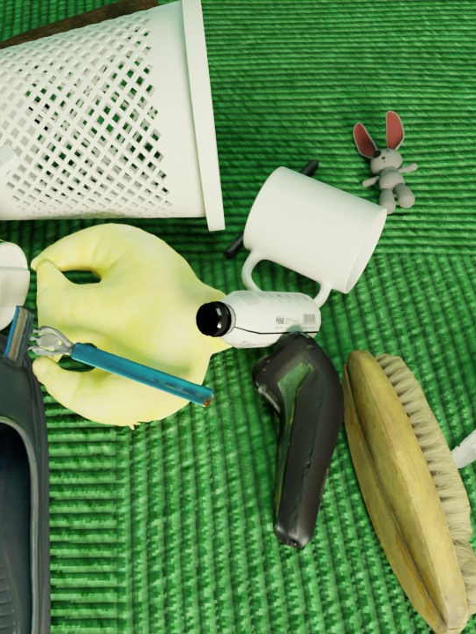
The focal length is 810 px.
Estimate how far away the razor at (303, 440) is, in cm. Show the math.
Opposite edges: (282, 336), (311, 539)
Actual size across the line of sight ≈ 14.0 cm
Apparent size = √((311 − 282)² + (539 − 336)²) = 205 px
Depth = focal length × actual size / apparent size = 810 × 14.0 / 205 = 55.3 cm
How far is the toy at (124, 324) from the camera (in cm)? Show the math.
Opposite edges: (132, 226), (132, 429)
Actual size across the line of sight ≈ 15.1 cm
Apparent size = 429 − 226 = 203 px
Depth = focal length × actual size / apparent size = 810 × 15.1 / 203 = 60.3 cm
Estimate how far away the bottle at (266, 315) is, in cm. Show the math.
Opposite edges: (196, 319), (321, 319)
Actual size across the line of sight ≈ 9.0 cm
Apparent size = 321 − 196 = 125 px
Depth = focal length × actual size / apparent size = 810 × 9.0 / 125 = 58.3 cm
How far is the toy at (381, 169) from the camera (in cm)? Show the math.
Opposite edges: (358, 123), (390, 214)
Actual size across the line of sight ≈ 8.9 cm
Apparent size = √((390 − 358)² + (214 − 123)²) = 96 px
Depth = focal length × actual size / apparent size = 810 × 8.9 / 96 = 75.1 cm
